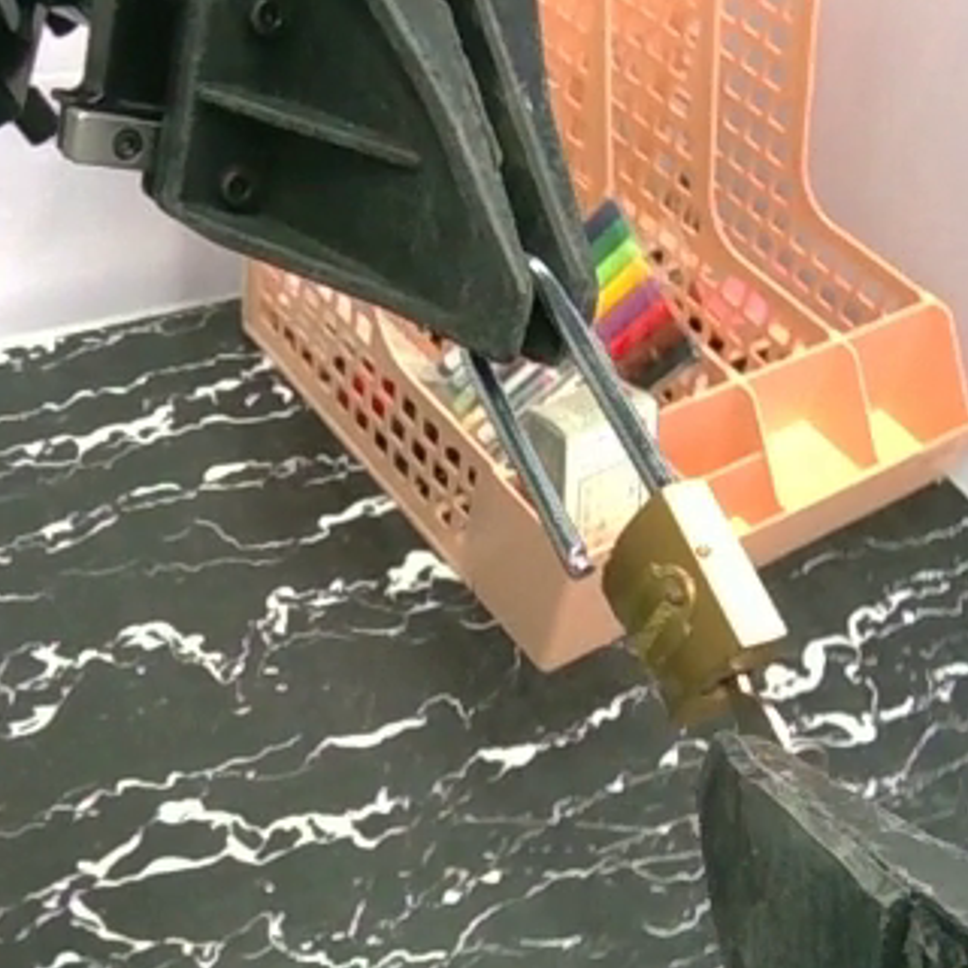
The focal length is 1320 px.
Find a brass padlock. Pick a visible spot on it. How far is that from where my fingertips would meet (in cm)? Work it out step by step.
Where the fingertips would meet: pixel (326, 765), depth ≈ 14.9 cm
Brass padlock: pixel (691, 603), depth ≈ 17.9 cm
Ahead = object depth - fingertip depth = 17.9 - 14.9 = 3.0 cm
Right of the fingertips ≈ 4.8 cm
Down from the fingertips ≈ -1.8 cm
Total distance = √(ahead² + right² + down²) = √(3.0² + 4.8² + (-1.8)²) = 5.9 cm
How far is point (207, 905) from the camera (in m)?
0.581
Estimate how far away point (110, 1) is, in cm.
23.4
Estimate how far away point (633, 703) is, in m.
0.675
